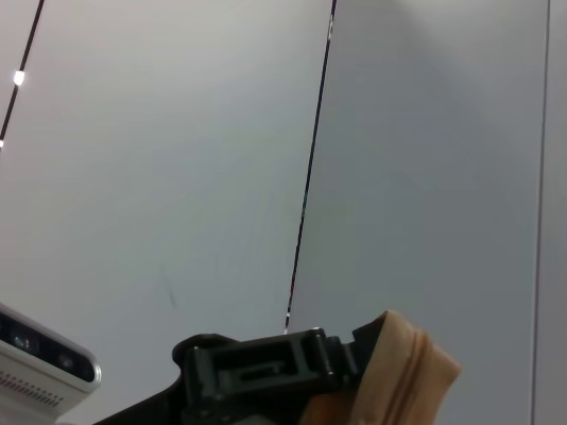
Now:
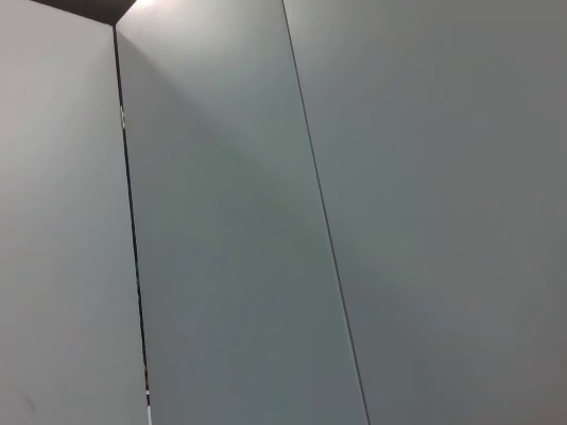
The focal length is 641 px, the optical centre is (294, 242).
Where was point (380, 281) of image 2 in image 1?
out of view
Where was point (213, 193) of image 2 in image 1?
[407, 134]
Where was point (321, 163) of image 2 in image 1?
[552, 120]
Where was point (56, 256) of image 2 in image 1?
[230, 165]
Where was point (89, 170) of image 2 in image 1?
[283, 83]
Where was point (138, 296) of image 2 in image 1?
[300, 227]
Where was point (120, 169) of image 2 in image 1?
[314, 89]
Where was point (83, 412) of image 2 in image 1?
[218, 330]
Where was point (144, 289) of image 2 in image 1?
[308, 221]
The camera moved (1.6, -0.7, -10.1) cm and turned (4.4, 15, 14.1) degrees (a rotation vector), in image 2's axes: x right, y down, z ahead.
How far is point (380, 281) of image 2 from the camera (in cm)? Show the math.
Same point in image 1: out of view, so can't triangulate
Depth by eye ≈ 65.8 cm
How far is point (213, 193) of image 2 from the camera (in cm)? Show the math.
Same point in image 1: (407, 134)
Lens distortion: small
Without the rotation = (407, 134) rotated by (-4.4, -15, -14.1) degrees = (216, 181)
Shift in y = 181 − 193 = -12 px
Pixels from centre = 181 − 242 = -61 px
Depth = (focal length × move down − pixels from centre × move ahead) / shift = (641 × (-0.7) − (-61) × (-10.1)) / (-12) = (-448.7 − 616.1) / (-12) = -1064.8 / (-12) = 88.7 cm
